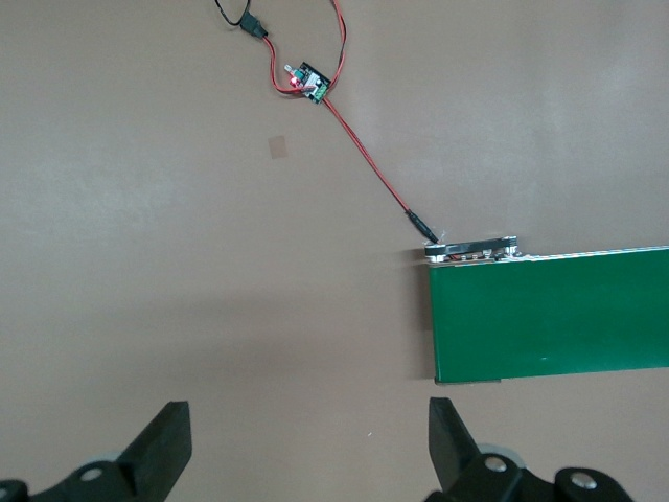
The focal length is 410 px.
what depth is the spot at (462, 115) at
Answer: 546 mm or so.
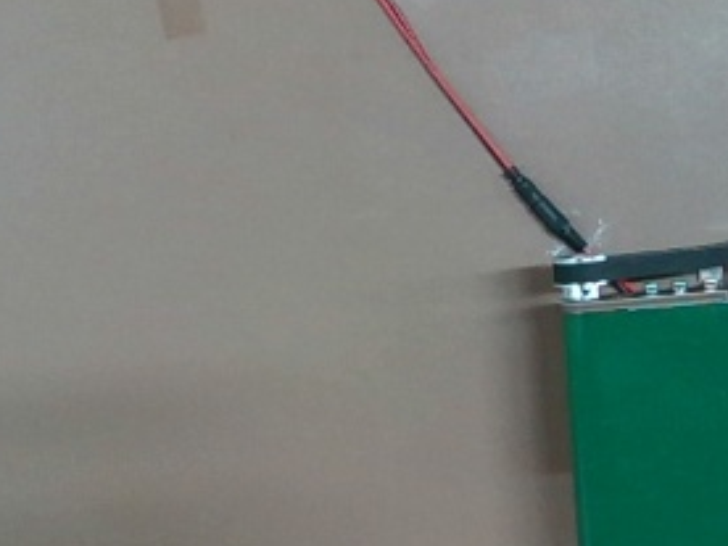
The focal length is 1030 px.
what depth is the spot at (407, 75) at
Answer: 563 mm or so.
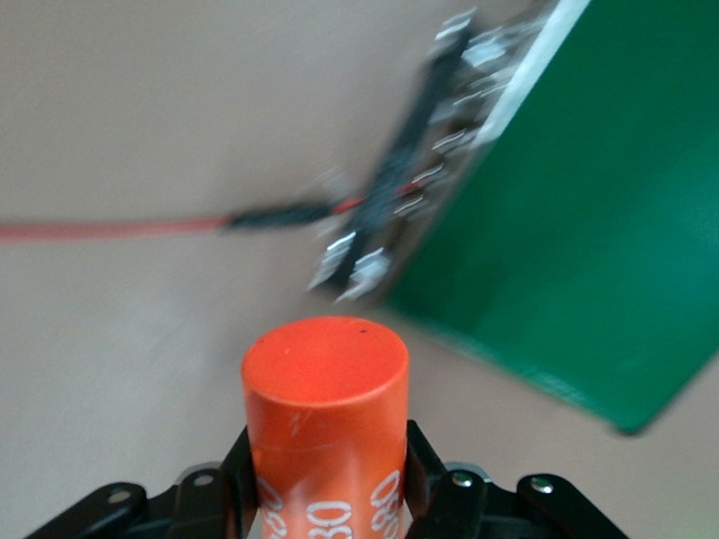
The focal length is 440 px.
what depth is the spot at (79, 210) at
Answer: 220 mm or so.
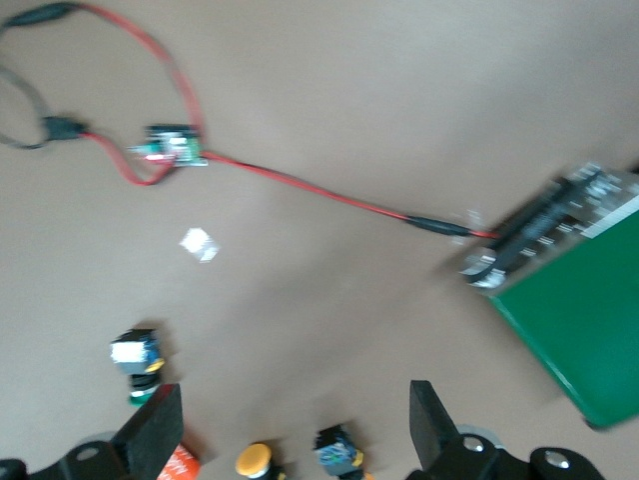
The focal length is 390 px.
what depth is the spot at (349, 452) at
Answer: 409 mm or so.
